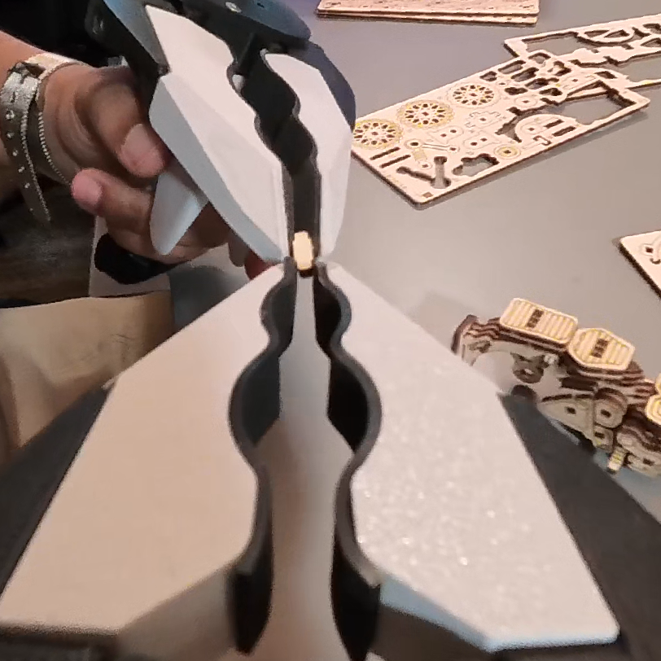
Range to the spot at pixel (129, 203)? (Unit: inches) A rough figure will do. 10 inches
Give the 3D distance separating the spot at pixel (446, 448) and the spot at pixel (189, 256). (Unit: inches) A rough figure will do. 8 inches
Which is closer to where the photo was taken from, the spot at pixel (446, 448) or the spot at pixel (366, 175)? the spot at pixel (446, 448)
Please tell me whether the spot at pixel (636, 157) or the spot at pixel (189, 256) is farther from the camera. the spot at pixel (636, 157)
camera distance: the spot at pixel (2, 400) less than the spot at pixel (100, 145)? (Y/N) N
